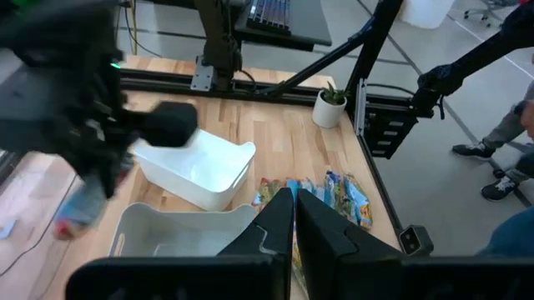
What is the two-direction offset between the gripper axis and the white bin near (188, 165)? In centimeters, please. Move 15.9 centimeters to the left and 13.5 centimeters down.
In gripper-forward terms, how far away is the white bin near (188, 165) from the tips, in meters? I'd say 0.357 meters.
